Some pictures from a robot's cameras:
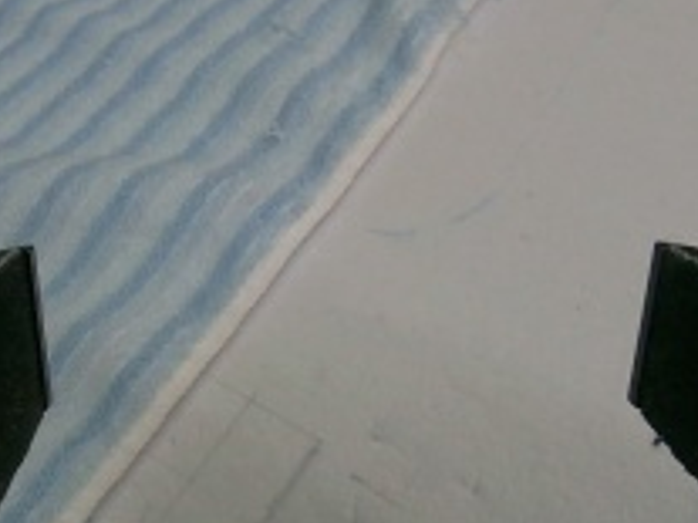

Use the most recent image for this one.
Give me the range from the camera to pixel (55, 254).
approx. 20.2 cm

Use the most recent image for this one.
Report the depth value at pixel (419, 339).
approx. 18.9 cm

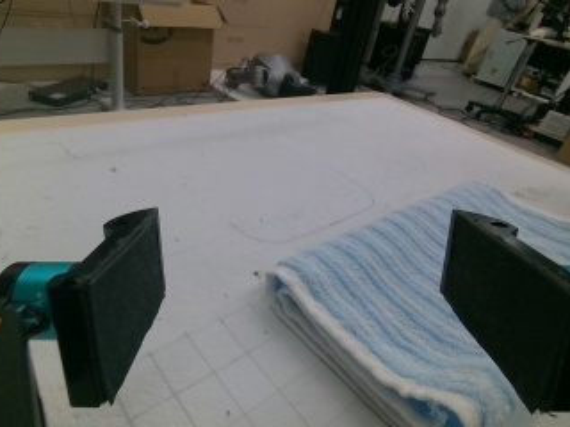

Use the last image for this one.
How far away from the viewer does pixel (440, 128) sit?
approx. 58.3 cm

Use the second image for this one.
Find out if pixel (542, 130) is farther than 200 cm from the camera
yep

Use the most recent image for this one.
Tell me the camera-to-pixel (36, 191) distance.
approx. 26.1 cm

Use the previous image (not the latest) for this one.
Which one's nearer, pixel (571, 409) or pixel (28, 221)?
pixel (571, 409)

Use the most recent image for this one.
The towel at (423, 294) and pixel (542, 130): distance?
approx. 353.9 cm

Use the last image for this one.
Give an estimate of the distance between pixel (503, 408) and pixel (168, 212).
approx. 22.2 cm

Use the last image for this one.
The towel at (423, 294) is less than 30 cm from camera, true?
yep

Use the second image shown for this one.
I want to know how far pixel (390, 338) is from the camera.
approx. 21.3 cm

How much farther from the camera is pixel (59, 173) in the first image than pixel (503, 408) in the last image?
4.3 cm

